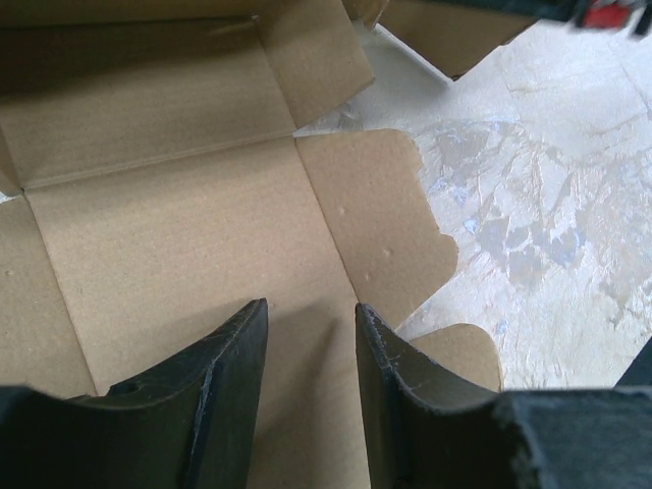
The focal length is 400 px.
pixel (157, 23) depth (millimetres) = 158
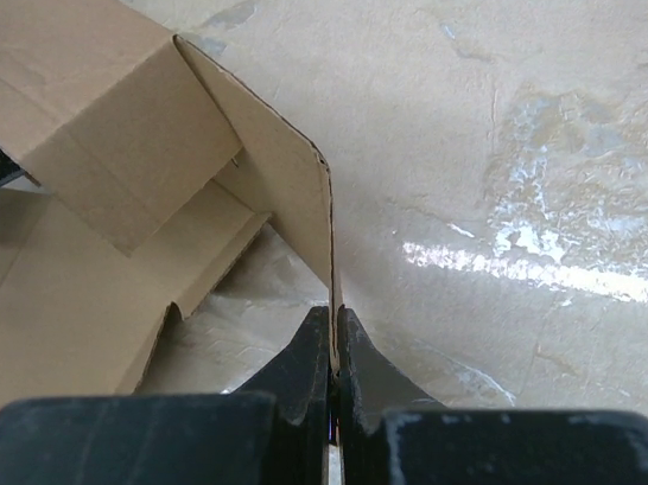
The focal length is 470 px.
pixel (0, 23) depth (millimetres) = 159
